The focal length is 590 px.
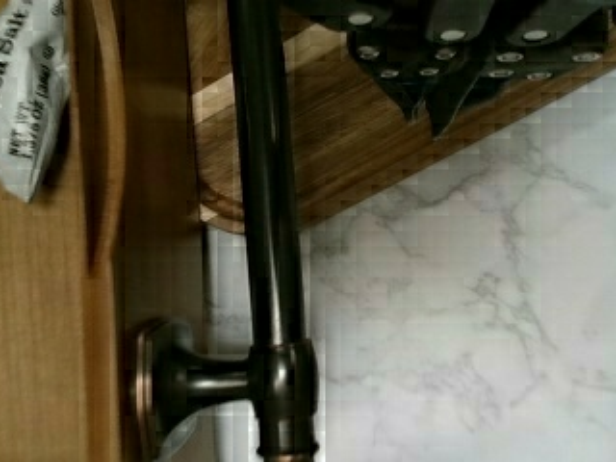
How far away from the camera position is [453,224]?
30.0 cm

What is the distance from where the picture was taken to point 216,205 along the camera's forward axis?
30.6cm

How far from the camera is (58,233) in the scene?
0.30 meters

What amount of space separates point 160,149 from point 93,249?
0.07m

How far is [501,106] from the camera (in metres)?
0.28

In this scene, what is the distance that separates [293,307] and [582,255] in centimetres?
15.2

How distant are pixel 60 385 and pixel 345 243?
6.30 inches

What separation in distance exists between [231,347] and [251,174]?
0.386 ft

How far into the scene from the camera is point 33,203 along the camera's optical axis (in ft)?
1.00

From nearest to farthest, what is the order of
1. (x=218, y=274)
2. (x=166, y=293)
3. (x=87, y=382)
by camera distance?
(x=87, y=382), (x=166, y=293), (x=218, y=274)

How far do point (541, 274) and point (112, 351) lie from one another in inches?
7.95

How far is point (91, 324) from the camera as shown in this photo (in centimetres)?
20.8

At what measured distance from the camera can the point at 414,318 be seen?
11.83 inches

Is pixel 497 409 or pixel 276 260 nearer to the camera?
pixel 276 260

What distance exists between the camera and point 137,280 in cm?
22.9

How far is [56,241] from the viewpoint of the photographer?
0.994 feet

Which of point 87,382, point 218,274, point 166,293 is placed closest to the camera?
point 87,382

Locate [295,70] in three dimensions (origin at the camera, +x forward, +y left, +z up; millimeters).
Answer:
(302, 6, 82)

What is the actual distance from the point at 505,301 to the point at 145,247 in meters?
0.17

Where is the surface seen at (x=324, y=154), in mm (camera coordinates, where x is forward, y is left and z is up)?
(298, -8, 38)

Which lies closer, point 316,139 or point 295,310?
point 295,310

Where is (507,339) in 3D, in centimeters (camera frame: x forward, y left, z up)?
(29.2, -9.8, -5.3)

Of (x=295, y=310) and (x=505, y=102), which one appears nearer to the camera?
(x=295, y=310)
